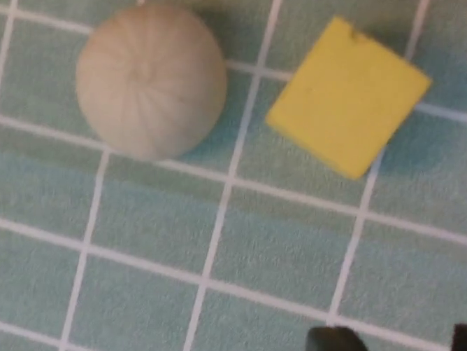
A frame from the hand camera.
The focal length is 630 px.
**Could you tell me whether the yellow block at (354, 92) would fit into a gap 6 centimeters wide?**
Yes

**How far into the scene is the yellow block at (354, 92), counting from the camera?**
Maybe 19.0 centimeters.

